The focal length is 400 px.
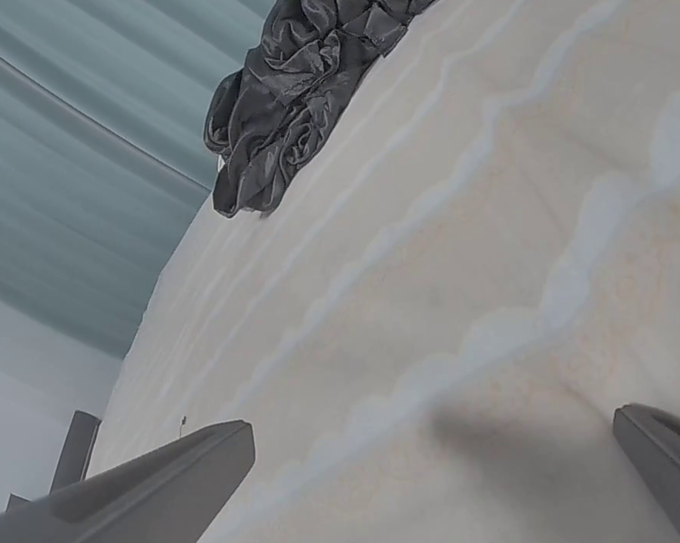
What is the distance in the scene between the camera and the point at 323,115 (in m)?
0.373

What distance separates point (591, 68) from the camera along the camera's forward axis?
0.365 feet

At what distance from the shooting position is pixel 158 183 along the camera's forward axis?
1.831 meters

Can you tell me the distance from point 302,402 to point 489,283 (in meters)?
0.112

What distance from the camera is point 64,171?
1775 mm

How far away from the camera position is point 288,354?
0.225 meters

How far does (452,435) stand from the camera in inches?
4.21

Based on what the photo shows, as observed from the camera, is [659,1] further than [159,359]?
No

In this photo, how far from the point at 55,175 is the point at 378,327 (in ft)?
7.303

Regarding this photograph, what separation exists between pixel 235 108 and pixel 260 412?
30.2 cm

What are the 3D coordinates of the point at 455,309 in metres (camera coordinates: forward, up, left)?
(0.127, -0.013, -0.037)

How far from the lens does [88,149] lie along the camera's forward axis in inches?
67.03

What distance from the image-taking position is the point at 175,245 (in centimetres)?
208.9

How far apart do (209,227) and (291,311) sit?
69.6cm

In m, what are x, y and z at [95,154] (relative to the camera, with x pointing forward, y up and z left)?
(1.721, 0.509, 1.164)

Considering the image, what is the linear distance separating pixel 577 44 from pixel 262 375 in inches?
9.38

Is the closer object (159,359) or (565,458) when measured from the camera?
(565,458)

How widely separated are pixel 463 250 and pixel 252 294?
0.232 metres

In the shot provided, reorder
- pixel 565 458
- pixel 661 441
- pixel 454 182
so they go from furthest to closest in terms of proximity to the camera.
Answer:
pixel 454 182 > pixel 565 458 > pixel 661 441

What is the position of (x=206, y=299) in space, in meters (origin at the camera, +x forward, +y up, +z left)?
(0.504, -0.036, 0.168)

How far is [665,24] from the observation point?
3.42 inches

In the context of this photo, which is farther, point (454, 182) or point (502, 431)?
point (454, 182)

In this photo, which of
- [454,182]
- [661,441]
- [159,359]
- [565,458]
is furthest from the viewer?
[159,359]
